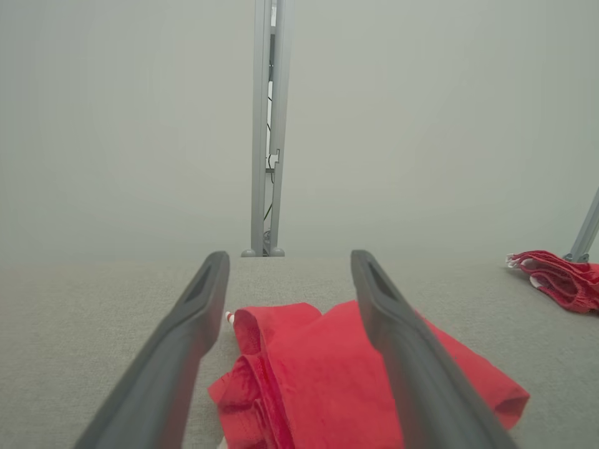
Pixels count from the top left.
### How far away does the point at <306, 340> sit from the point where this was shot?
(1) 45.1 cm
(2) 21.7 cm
2

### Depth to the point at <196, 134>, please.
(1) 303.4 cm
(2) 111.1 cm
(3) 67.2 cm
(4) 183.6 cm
3

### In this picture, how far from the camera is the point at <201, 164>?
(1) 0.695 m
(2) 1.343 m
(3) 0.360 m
1

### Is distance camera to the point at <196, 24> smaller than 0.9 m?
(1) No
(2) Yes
2

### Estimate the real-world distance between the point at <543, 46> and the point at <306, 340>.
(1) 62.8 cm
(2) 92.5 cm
2

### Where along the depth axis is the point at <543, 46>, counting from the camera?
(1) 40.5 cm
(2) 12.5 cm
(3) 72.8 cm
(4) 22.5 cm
3

